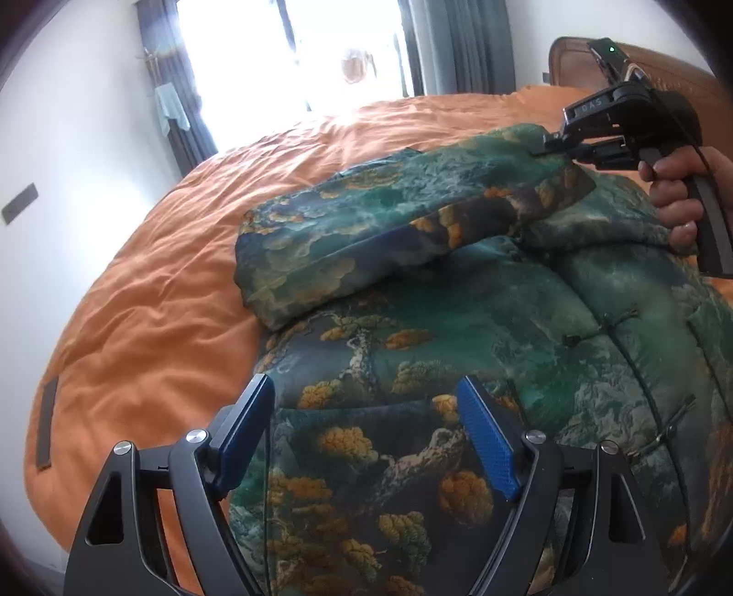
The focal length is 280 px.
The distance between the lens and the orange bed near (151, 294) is 26.7cm.
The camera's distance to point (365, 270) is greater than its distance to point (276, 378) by 3.9cm.
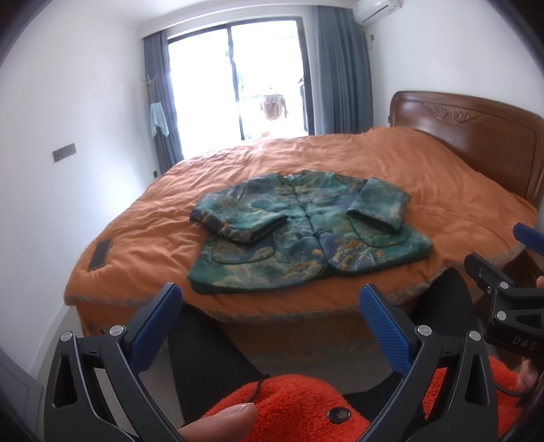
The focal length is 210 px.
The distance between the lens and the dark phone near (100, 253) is 53.0cm.
